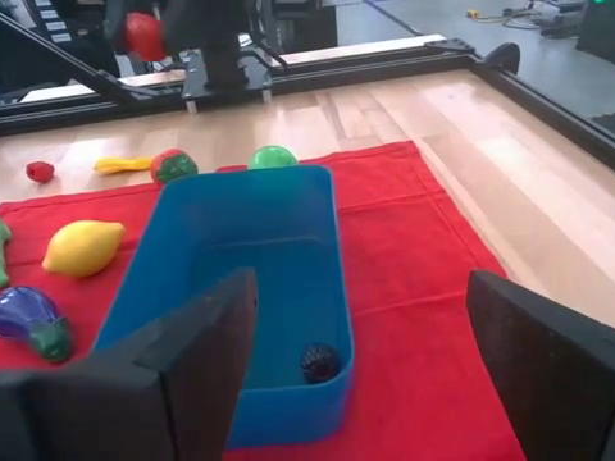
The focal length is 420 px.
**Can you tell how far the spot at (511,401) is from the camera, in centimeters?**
8.5

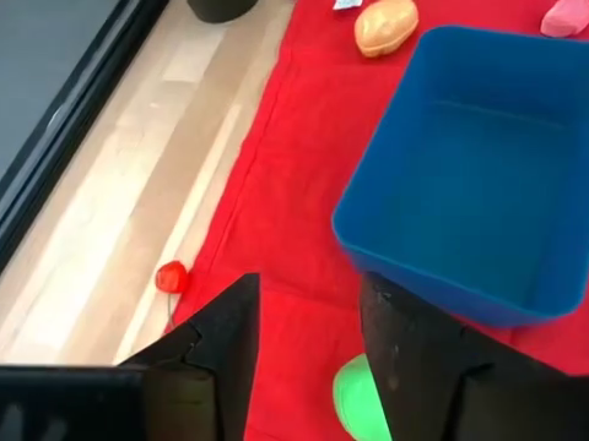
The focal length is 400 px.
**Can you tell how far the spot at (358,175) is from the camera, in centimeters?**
24.8

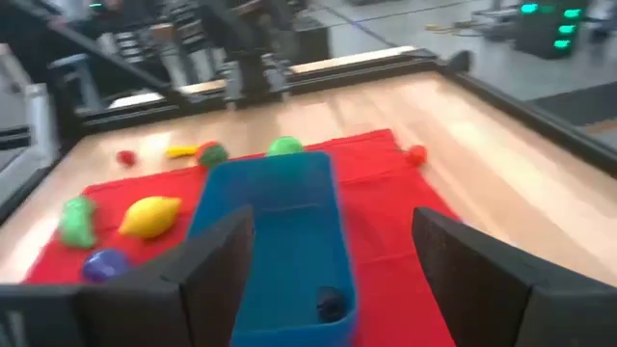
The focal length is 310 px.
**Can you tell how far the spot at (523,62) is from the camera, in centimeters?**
289.2

